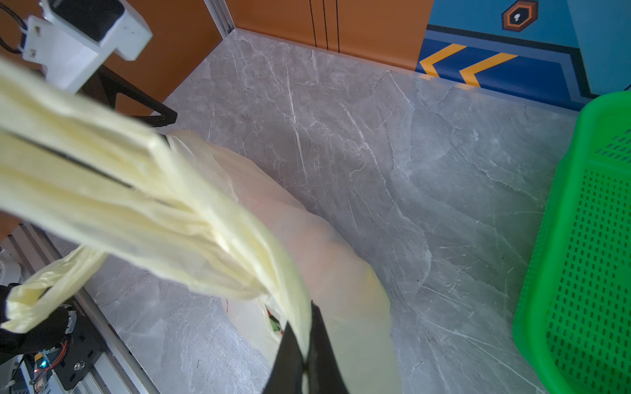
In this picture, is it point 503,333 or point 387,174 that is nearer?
point 503,333

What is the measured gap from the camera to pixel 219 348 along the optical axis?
33.8 centimetres

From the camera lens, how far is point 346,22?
520mm

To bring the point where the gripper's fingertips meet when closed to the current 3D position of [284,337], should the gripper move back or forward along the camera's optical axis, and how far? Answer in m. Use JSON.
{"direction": "back", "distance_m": 0.020}

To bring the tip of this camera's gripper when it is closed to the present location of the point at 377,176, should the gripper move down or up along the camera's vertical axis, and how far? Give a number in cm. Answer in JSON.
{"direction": "up", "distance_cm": 7.5}

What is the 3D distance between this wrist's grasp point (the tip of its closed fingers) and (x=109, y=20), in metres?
0.22

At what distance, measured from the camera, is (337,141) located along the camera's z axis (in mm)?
453

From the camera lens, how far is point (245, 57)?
62.7cm

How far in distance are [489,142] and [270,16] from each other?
0.62 meters

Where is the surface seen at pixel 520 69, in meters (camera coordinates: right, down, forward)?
(0.392, -0.208, 0.407)

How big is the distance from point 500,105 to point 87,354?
0.83 m

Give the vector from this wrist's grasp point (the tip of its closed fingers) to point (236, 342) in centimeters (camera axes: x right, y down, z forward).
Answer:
(-10.9, 16.7, 24.2)

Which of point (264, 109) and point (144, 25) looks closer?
point (144, 25)

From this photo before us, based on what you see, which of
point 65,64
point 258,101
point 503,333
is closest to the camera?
point 65,64

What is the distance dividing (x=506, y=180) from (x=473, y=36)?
10.07 inches

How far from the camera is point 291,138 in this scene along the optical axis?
0.48m

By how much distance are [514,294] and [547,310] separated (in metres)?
0.11

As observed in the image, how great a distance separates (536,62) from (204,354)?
0.72 metres

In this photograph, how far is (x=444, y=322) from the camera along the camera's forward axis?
29.9cm

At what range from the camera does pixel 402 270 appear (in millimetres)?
334

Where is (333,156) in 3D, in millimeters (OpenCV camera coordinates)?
(50, -63, 440)

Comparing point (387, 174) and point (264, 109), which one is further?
point (264, 109)

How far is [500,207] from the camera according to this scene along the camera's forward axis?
34.5 cm

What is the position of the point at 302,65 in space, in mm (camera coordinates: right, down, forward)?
(-16, -302, 570)

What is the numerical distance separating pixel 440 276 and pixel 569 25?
1.330 ft

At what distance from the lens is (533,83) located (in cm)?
41.2

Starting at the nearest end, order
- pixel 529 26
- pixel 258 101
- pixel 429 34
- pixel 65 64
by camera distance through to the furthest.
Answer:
1. pixel 65 64
2. pixel 529 26
3. pixel 429 34
4. pixel 258 101
